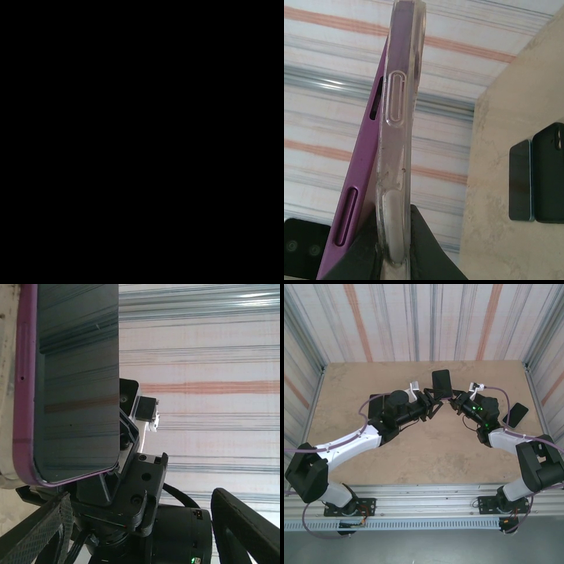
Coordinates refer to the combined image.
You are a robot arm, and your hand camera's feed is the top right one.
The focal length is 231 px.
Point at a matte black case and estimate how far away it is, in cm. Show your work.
Pixel: (554, 173)
Opposite edges: (549, 126), (555, 223)
Apparent size = sqrt((555 - 549)^2 + (223 - 126)^2) = 97 px
Actual size ≈ 15.2 cm
Depth = focal length * actual size / apparent size = 231 * 15.2 / 97 = 36.2 cm
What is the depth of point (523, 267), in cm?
38.1
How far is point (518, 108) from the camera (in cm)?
50.3
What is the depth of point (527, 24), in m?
0.470
